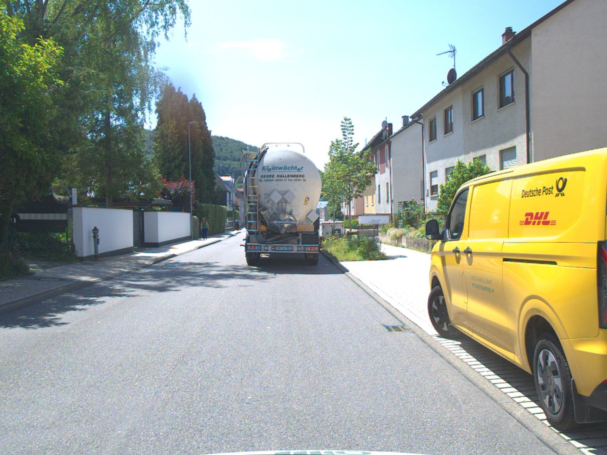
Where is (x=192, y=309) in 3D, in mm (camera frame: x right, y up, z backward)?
(-1926, -1361, -10644)

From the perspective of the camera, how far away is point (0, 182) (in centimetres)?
1367

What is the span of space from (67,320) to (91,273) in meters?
7.70

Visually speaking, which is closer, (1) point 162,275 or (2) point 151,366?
(2) point 151,366

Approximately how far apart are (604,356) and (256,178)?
15.4 meters

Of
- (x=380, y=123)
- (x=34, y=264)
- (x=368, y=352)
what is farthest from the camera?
(x=380, y=123)

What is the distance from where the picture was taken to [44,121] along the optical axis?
13306mm

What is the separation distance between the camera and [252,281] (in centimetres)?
1546

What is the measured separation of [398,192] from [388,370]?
41.2m

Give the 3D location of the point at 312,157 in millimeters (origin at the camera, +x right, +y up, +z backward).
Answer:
(293, 2077, -19139)

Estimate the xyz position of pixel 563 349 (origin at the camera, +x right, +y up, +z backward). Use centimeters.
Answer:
(186, -83, -442)

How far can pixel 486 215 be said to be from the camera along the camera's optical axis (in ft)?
20.2

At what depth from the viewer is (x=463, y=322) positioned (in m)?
7.23

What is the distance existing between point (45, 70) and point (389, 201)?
38191mm

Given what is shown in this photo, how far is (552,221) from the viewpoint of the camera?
4.64 metres

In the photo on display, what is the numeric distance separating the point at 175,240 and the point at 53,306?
90.7 feet

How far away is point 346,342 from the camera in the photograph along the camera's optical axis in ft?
25.7

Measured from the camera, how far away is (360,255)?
22.6 m

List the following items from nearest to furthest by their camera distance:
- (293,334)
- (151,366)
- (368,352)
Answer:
(151,366) → (368,352) → (293,334)

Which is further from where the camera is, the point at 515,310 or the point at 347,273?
the point at 347,273

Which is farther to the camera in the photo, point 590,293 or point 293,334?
point 293,334

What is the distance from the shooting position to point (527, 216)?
5156mm

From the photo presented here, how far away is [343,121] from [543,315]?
20.7 metres
